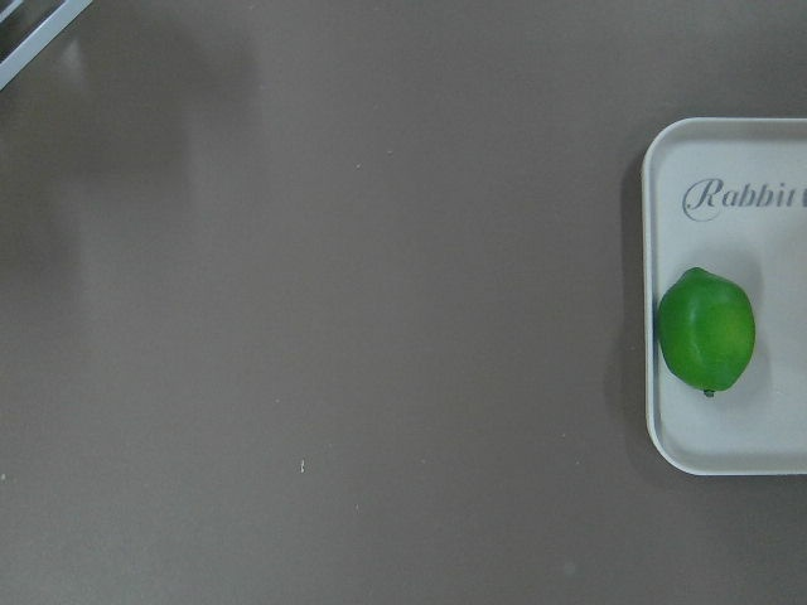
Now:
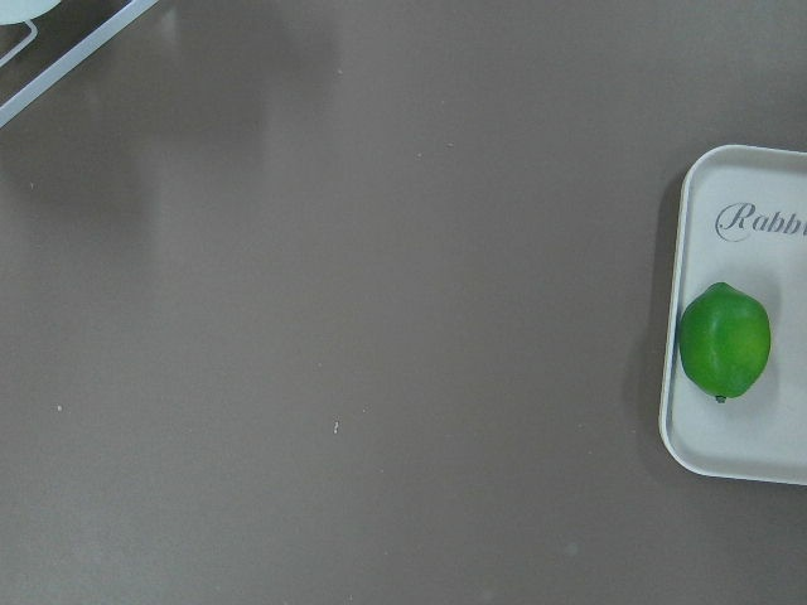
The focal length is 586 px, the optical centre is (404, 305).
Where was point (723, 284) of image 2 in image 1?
[697, 269]
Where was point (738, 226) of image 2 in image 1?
[707, 204]
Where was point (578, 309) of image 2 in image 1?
[546, 312]
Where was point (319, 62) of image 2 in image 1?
[239, 79]
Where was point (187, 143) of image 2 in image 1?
[106, 181]
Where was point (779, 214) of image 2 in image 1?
[750, 187]
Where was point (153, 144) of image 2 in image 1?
[69, 187]
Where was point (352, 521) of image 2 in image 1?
[330, 568]
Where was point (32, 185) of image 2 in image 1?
out of view
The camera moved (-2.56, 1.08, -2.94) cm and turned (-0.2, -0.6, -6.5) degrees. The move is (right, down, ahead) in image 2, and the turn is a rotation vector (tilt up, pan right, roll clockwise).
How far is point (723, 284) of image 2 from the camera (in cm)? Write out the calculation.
Same point in image 1: (697, 269)
Lens distortion: small
Without the rotation = (697, 269) rotated by (0.2, 0.6, 6.5) degrees = (707, 301)
Shift in y = 301 − 284 = 17 px
Pixels from centre = 301 − 305 = -4 px
Depth = (focal length × move down − pixels from centre × move ahead) / shift = (586 × 1.08 − (-4) × (-2.94)) / 17 = (632.88 − 11.76) / 17 = 621.12 / 17 = 36.5 cm
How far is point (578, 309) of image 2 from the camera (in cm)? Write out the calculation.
Same point in image 1: (546, 312)
Lens distortion: small
Without the rotation = (546, 312) rotated by (0.2, 0.6, 6.5) degrees = (551, 326)
Shift in x = 551 − 578 = -27 px
Pixels from centre = 551 − 404 = 147 px
Depth = (focal length × move right − pixels from centre × move ahead) / shift = (586 × (-2.56) − 147 × (-2.94)) / (-27) = (-1500.16 − (-432.18)) / (-27) = -1067.98 / (-27) = 39.6 cm
